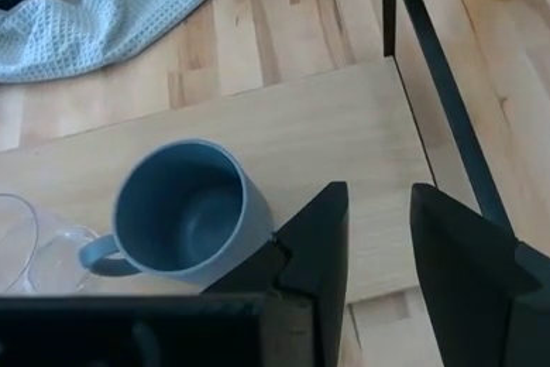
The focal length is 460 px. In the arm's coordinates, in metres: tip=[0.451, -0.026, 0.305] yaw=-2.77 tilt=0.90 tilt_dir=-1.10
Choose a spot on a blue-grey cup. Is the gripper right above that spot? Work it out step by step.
Blue-grey cup: at (188, 213)
Spot straight below the gripper: (398, 337)
Error right in the image ~ -0.154 m
Error up in the image ~ 0.081 m
Image right, in the arm's axes = (cos(yaw), sin(yaw)) = (cos(-2.77), sin(-2.77)) = (-0.932, -0.363)
Image up, in the arm's axes = (-sin(yaw), cos(yaw)) = (0.363, -0.932)
Move = error right * image right + error up * image up = -0.154 * (-0.932, -0.363) + 0.081 * (0.363, -0.932) = (0.173, -0.020) m
Target = tip + move = (0.451, -0.026) + (0.173, -0.020) = (0.624, -0.046) m
Distance to move = sqrt(0.173**2 + (-0.020)**2) = 0.174 m
Lined up (within 0.02 m)? 0.174 >= 0.02, so no
